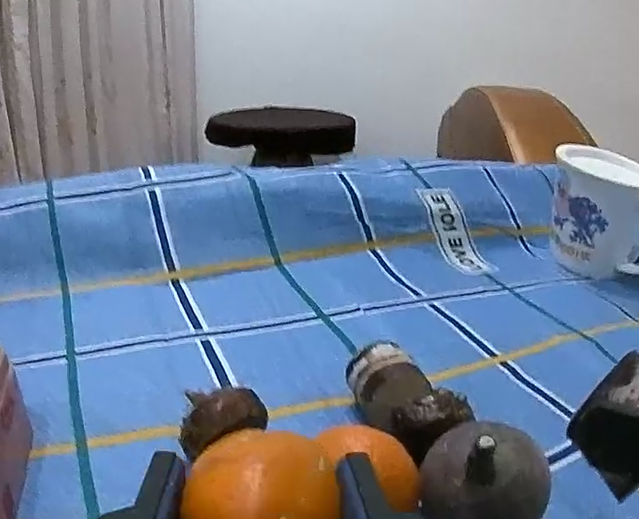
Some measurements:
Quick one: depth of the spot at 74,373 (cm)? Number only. 27.1
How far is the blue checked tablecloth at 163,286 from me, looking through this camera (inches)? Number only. 14.5
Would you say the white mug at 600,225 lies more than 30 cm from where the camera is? yes
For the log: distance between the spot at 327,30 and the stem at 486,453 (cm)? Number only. 259.6
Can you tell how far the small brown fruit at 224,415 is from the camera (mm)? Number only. 206
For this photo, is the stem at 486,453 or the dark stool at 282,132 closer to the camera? stem
